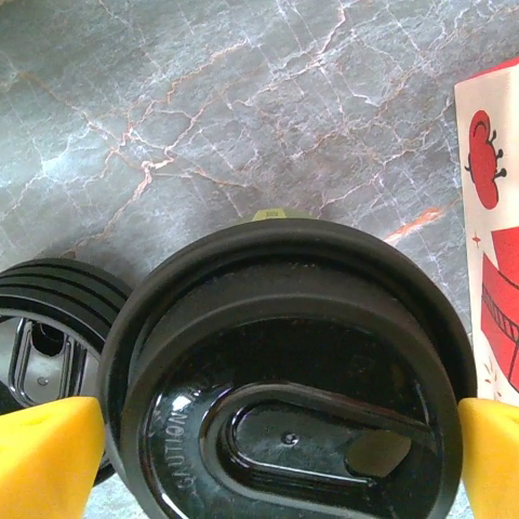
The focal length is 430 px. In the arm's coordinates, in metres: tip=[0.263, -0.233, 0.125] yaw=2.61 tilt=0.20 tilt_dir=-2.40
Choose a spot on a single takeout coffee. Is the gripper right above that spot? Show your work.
Single takeout coffee: pixel (287, 378)
Going straight down, the gripper lands at: (276, 417)
Offset right in the image ≈ 0.002 m
Offset up in the image ≈ 0.014 m
Image right, in the arm's axes = (cos(yaw), sin(yaw)) = (cos(2.61), sin(2.61)) = (-0.862, 0.507)
Image up, in the arm's axes = (-sin(yaw), cos(yaw)) = (-0.507, -0.862)
Move = offset right × image right + offset up × image up = 0.002 × (-0.862, 0.507) + 0.014 × (-0.507, -0.862) = (-0.009, -0.011) m
New position = tip + move = (0.263, -0.233) + (-0.009, -0.011) = (0.254, -0.244) m
Distance to move = √((-0.009)² + (-0.011)²) = 0.014 m
Lined up (within 0.02 m)? 0.014 < 0.02, so yes
